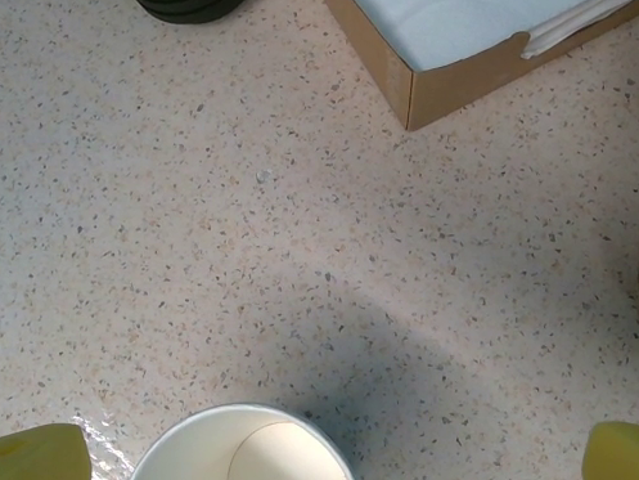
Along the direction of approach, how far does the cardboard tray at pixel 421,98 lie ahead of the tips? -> 20.4 centimeters.
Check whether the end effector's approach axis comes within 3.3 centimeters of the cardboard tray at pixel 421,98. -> Nope.
